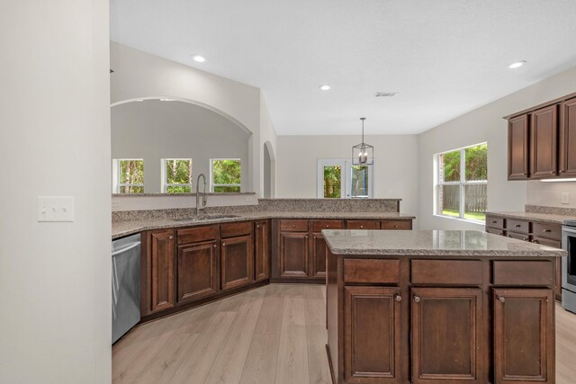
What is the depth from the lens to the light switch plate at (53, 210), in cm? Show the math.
Edges: (37, 209), (74, 209)
Physical size parallel to the image plane ≈ 17.6 cm
Apparent size = 74 − 37 = 37 px
Focal length ≈ 300 px
Distance = focal length × physical size ÷ apparent size = 300 × 17.6 ÷ 37 = 142.7 cm
